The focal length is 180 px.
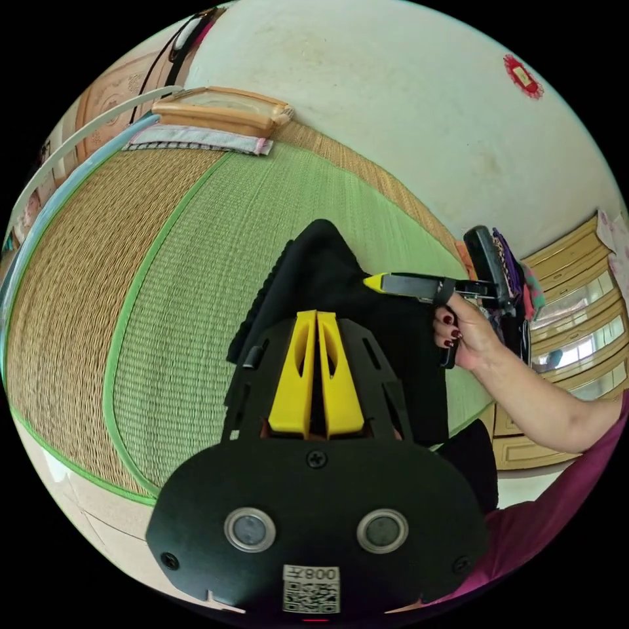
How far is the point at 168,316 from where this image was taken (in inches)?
9.50

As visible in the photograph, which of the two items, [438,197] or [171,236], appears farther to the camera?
[438,197]

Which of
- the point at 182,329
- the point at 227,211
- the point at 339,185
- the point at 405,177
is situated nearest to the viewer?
the point at 182,329

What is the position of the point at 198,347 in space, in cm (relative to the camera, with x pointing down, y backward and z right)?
(4.1, -25.4, -18.8)

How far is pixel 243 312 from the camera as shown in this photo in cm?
31.1

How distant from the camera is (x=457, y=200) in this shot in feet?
3.505

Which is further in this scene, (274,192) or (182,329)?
(274,192)

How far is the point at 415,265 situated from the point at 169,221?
2.780 feet

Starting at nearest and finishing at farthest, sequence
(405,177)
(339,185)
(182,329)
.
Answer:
(182,329) < (339,185) < (405,177)

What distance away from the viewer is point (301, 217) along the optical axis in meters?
0.461

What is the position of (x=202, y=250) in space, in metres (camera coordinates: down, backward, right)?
(-0.137, -0.301, -0.223)

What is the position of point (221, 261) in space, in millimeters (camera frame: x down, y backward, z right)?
(-114, -316, -184)

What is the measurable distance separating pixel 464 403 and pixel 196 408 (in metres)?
0.974

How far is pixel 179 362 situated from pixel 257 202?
411 mm

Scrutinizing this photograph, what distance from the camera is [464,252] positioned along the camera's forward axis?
1272 mm

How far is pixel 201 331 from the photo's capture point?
0.265 metres

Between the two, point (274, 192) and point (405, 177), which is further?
point (405, 177)

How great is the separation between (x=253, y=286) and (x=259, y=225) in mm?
165

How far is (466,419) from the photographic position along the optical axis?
62.1 cm

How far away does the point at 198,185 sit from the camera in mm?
328

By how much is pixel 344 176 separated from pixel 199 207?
656 millimetres

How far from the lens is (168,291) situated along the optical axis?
250 mm

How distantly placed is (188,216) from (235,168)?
249 mm
